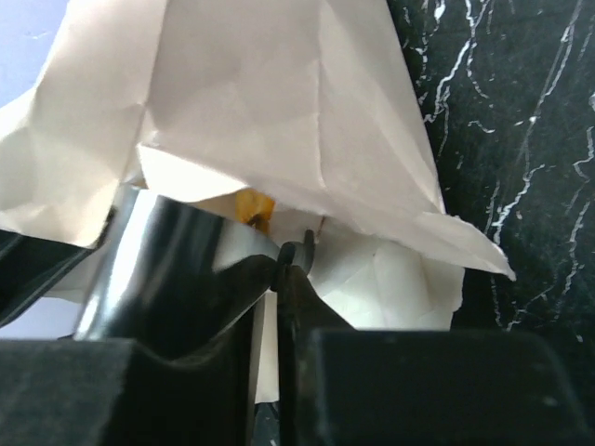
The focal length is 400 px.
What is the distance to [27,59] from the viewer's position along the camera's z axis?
1.685 feet

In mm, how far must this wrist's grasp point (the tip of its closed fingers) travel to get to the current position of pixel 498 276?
89

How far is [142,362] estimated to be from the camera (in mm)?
38

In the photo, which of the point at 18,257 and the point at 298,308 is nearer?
the point at 298,308

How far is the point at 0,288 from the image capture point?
171mm

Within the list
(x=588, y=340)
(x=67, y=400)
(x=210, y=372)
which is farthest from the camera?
(x=588, y=340)

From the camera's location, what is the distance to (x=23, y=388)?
3.1cm

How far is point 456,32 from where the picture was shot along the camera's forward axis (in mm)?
185

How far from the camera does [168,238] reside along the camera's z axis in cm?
8.8

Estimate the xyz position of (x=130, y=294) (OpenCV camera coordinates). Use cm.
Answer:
(-3.5, 1.5, 8.3)

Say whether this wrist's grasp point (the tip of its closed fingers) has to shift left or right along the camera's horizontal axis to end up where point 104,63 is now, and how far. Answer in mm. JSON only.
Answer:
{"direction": "left", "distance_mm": 35}

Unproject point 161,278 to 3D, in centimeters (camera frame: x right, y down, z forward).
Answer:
(-2.9, 1.2, 8.6)

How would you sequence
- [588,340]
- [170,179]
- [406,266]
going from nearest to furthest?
[170,179] < [588,340] < [406,266]

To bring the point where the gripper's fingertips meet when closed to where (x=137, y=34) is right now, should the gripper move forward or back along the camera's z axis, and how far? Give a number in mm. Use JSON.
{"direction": "back", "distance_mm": 53}

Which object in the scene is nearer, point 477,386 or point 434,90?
point 477,386

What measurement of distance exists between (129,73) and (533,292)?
0.148m

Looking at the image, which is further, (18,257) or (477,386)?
(18,257)

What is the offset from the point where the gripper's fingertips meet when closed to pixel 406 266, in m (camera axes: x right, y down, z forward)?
(0.059, 0.001, 0.032)

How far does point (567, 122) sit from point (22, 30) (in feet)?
1.991

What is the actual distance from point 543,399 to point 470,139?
0.161m

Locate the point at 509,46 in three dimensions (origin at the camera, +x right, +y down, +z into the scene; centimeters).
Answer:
(8.5, -7.1, 16.2)

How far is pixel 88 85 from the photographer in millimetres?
90

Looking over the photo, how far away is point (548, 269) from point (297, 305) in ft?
0.319

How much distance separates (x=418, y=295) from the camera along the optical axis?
177 mm

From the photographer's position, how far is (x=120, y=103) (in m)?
0.092

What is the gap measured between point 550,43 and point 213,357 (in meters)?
0.160
